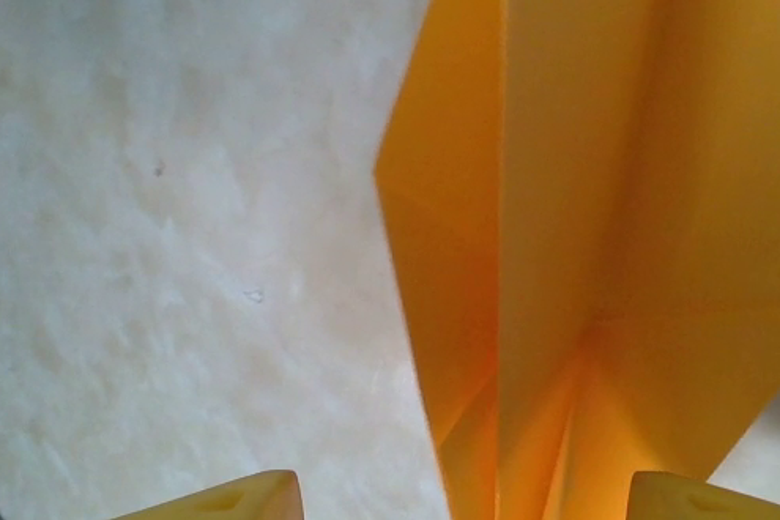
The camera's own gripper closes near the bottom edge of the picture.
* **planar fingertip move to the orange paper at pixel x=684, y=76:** Right: 0.036 meters, then up: 0.057 meters
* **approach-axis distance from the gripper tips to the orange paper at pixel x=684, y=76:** 0.035 meters
